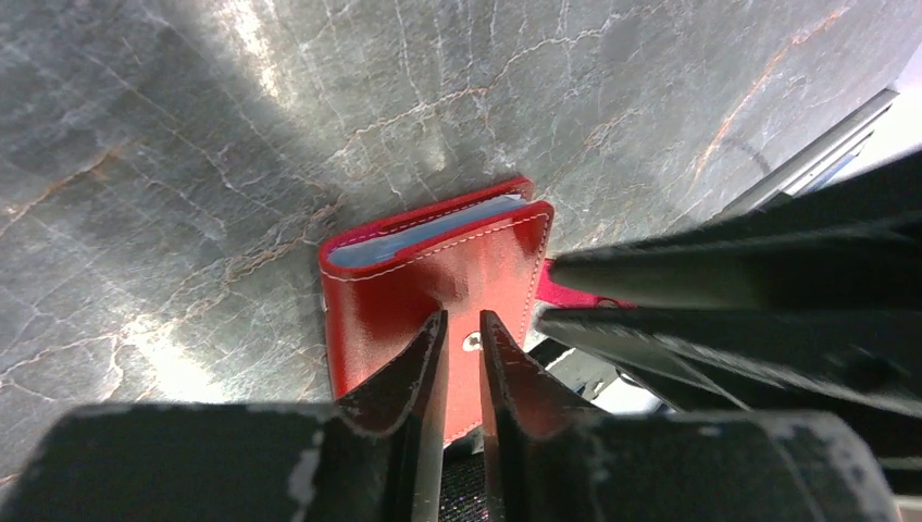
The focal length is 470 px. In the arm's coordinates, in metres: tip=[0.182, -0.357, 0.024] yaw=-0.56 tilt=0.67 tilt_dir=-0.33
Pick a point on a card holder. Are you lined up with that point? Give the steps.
Card holder: pixel (465, 272)
Where the gripper would land, going straight down: (456, 315)
Gap right in the image ≈ 0.004 m
Gap up in the image ≈ 0.016 m
Image right, in the arm's axes = (cos(yaw), sin(yaw)) = (cos(-0.56), sin(-0.56)) = (0.847, -0.531)
Image up, in the arm's axes = (-sin(yaw), cos(yaw)) = (0.531, 0.847)
Move = gap right * image right + gap up * image up = 0.004 * (0.847, -0.531) + 0.016 * (0.531, 0.847) = (0.012, 0.011) m
Target = tip + move = (0.182, -0.357) + (0.012, 0.011) = (0.194, -0.346) m
Distance to move = sqrt(0.012^2 + 0.011^2) = 0.016 m
Lined up (within 0.02 m)? 0.016 < 0.02, so yes
